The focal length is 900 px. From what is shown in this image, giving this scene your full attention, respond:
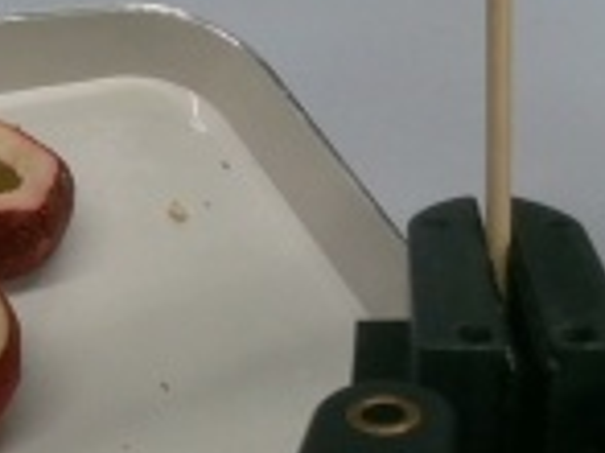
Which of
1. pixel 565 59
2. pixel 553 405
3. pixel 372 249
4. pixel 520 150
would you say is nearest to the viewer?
pixel 553 405

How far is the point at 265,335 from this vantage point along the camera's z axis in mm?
195

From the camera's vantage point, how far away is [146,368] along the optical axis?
0.595 ft

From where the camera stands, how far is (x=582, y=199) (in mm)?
268

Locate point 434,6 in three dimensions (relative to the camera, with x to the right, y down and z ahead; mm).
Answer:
(48, -79, 317)

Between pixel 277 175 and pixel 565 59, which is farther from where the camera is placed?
pixel 565 59

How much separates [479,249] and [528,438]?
22mm

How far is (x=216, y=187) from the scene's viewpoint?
220 millimetres

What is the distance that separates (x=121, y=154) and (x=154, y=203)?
1.6 centimetres

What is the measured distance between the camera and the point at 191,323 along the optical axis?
19.2cm

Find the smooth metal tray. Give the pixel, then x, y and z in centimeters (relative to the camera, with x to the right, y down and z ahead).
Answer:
(203,72), at (-2.5, -4.0, 23.7)

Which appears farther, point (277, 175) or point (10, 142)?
point (277, 175)

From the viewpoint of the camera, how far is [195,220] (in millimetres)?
211

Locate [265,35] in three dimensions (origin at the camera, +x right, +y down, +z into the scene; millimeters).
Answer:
(-10, -58, 272)

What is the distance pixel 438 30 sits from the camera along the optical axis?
0.307m

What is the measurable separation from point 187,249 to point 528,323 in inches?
5.19

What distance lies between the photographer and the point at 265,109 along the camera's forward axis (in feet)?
0.750

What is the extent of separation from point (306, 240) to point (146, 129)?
49 mm
